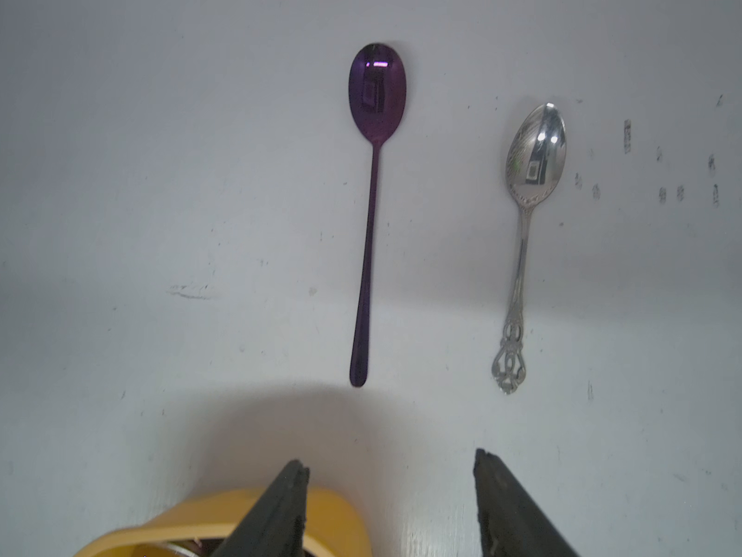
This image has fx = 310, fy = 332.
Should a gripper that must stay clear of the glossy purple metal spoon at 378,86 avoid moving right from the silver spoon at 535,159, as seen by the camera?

No

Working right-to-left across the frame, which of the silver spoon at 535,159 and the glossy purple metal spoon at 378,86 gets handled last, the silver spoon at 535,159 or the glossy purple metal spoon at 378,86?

The glossy purple metal spoon

